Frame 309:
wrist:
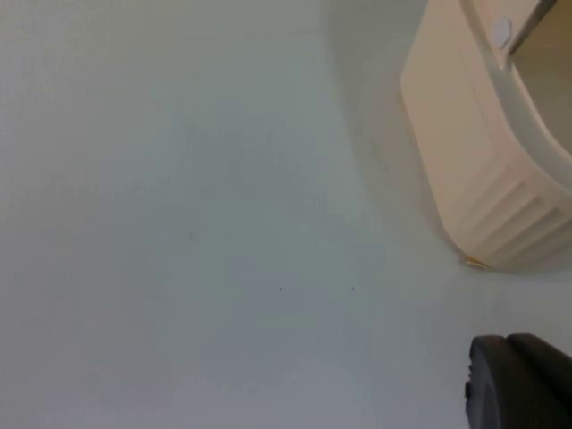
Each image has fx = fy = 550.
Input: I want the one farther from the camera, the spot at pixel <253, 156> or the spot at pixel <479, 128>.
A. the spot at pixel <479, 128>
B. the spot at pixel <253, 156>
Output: B
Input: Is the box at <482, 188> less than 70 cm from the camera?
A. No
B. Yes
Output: B
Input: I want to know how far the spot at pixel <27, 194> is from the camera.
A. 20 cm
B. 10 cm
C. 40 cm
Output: C
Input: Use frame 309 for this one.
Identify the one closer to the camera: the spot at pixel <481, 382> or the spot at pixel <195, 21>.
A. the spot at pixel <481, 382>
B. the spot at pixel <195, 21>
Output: A
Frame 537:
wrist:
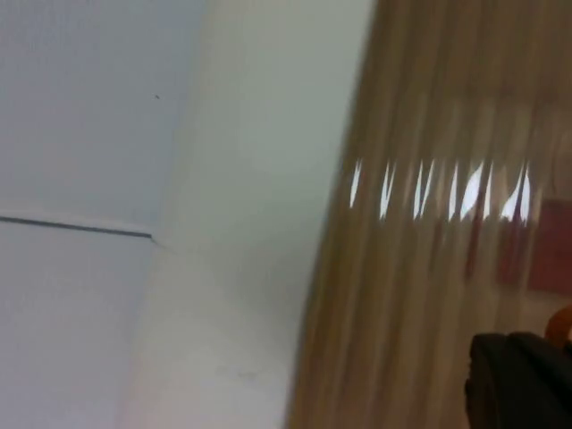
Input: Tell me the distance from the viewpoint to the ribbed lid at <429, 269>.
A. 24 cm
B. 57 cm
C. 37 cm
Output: C
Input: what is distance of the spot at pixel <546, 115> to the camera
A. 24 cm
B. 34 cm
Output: B
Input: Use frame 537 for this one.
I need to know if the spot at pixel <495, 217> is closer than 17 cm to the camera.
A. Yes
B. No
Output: B
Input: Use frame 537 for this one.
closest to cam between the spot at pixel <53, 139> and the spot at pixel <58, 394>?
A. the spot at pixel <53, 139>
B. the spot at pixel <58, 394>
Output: A
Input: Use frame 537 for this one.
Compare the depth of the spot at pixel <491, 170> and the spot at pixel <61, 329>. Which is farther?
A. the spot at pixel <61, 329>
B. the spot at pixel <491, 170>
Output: A
